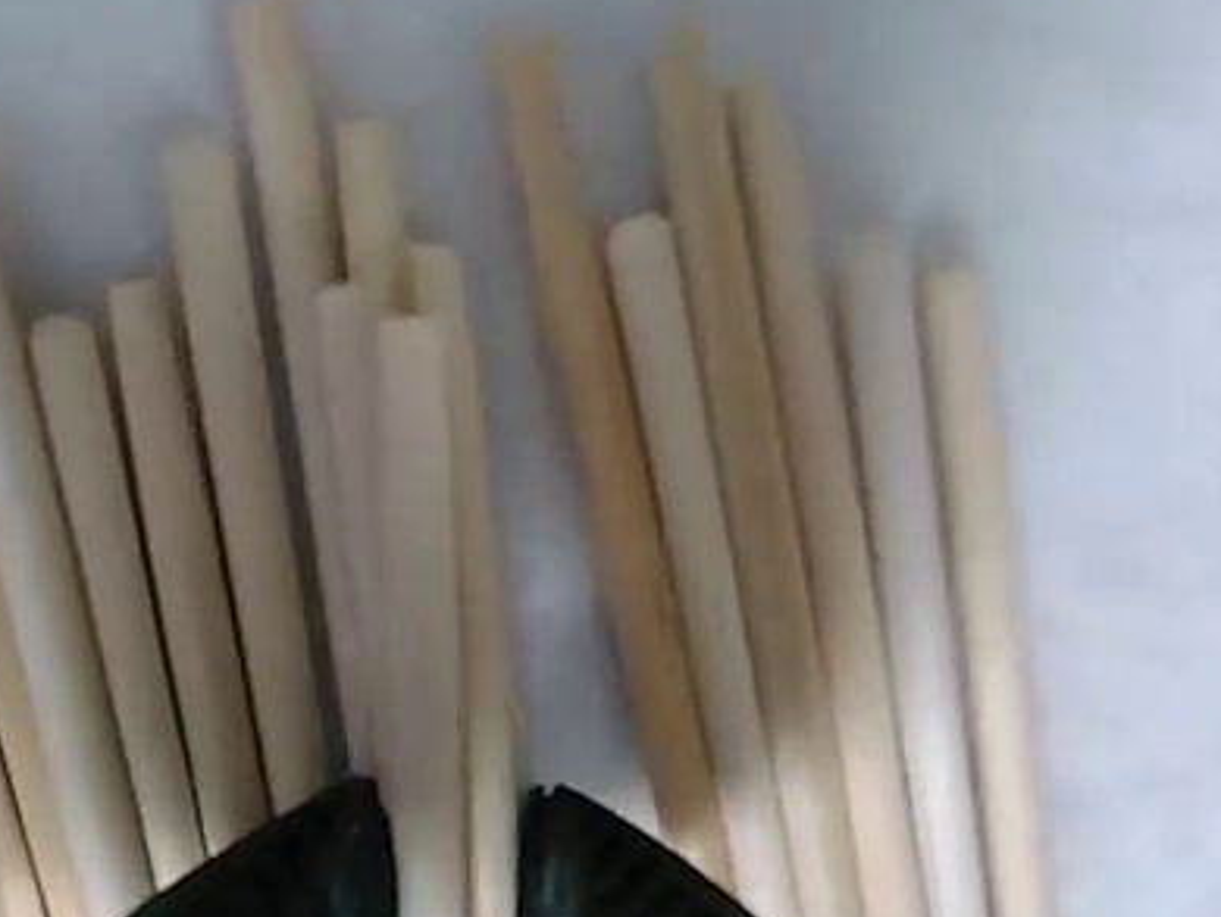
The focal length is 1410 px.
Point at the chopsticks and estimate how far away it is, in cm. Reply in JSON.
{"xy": [217, 417], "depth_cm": 12.4}
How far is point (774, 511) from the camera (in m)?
0.130
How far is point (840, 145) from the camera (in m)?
0.123
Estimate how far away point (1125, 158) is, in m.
0.126
